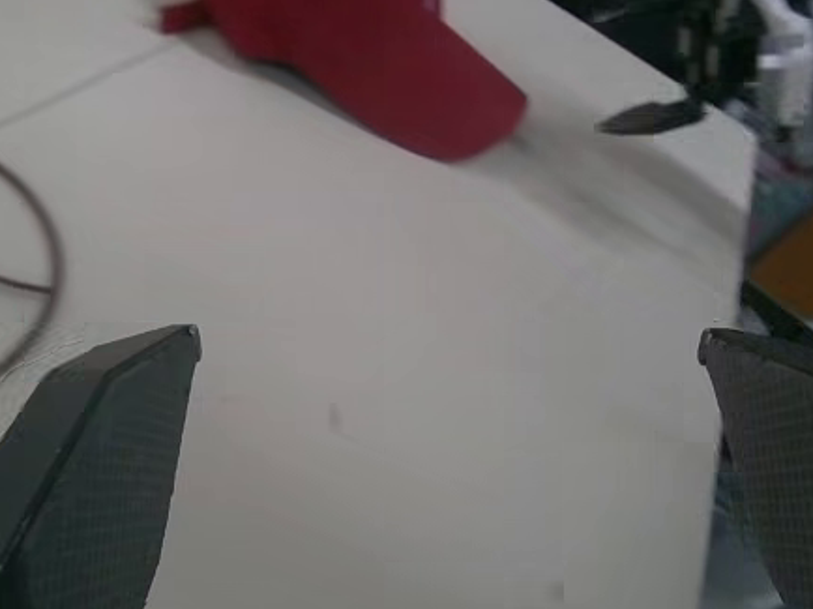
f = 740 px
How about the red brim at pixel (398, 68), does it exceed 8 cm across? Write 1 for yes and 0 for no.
1
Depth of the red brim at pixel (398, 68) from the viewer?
It's roughly 45.5 cm from the lens.
